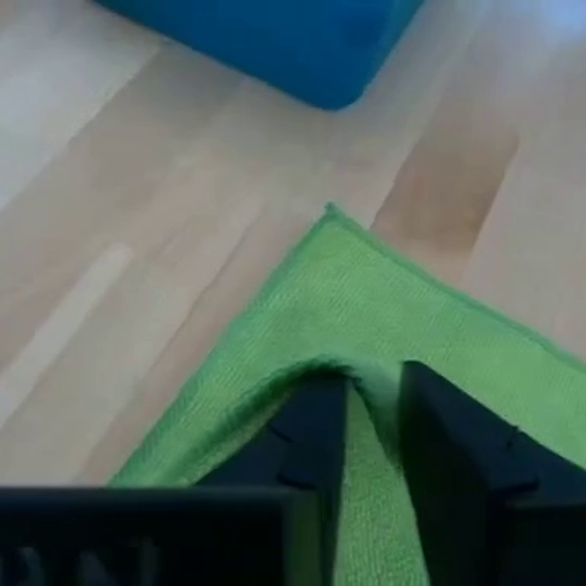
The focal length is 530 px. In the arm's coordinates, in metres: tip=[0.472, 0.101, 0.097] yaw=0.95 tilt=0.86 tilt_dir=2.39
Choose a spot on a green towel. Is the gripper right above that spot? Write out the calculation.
Green towel: pixel (349, 311)
Spot straight below the gripper: (317, 474)
Error right in the picture ≈ 0.012 m
Error up in the picture ≈ 0.065 m
Picture right, in the arm's axes = (cos(yaw), sin(yaw)) = (cos(0.95), sin(0.95)) = (0.582, 0.813)
Picture up, in the arm's axes = (-sin(yaw), cos(yaw)) = (-0.813, 0.582)
Move = error right × picture right + error up × picture up = 0.012 × (0.582, 0.813) + 0.065 × (-0.813, 0.582) = (-0.046, 0.048) m
Goal = tip + move = (0.472, 0.101) + (-0.046, 0.048) = (0.426, 0.149) m
Distance to move = √((-0.046)² + 0.048²) = 0.066 m
Lined up (within 0.02 m)? 0.066 ≥ 0.02, so no
